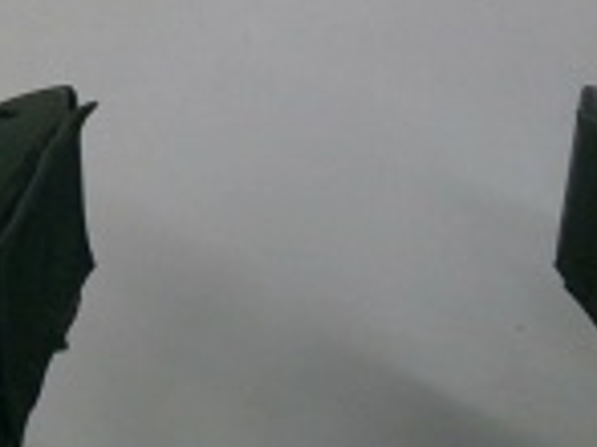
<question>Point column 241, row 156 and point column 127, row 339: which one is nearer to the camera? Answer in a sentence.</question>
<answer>In this photo, of point column 241, row 156 and point column 127, row 339, the one closer to the camera is point column 127, row 339.</answer>
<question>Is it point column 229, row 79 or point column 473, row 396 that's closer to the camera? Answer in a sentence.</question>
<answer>Of point column 229, row 79 and point column 473, row 396, the one in front from the camera's view is point column 473, row 396.</answer>
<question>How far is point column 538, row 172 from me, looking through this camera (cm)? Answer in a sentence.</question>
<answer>The camera is separated from point column 538, row 172 by 14.7 cm.</answer>
